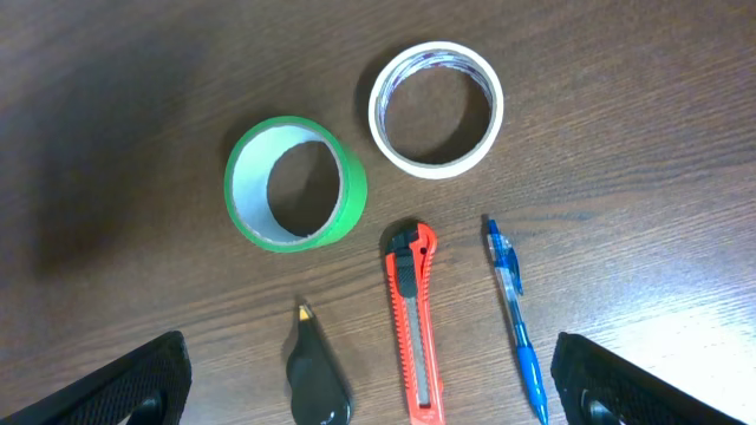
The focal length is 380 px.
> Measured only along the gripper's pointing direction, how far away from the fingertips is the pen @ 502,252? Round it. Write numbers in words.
sixteen centimetres
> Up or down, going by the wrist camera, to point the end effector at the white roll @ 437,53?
up
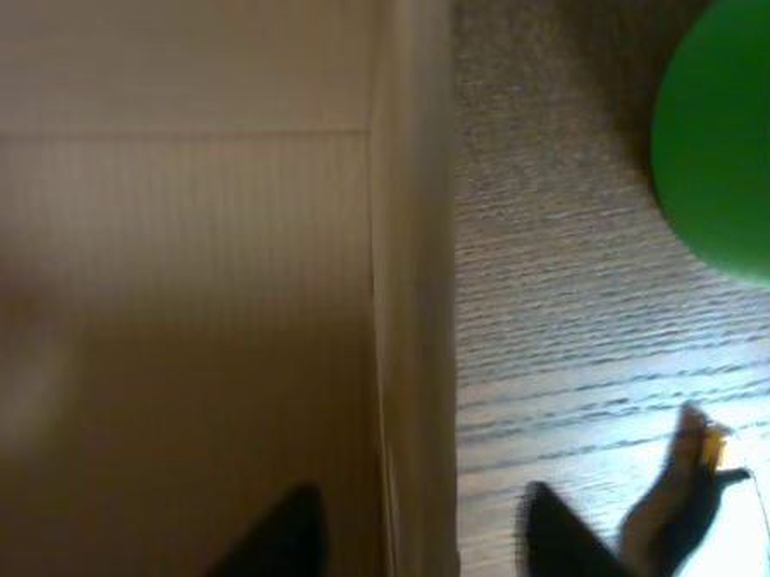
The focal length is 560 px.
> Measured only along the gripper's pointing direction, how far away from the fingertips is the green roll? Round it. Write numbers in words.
five centimetres
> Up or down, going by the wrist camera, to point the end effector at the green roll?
up
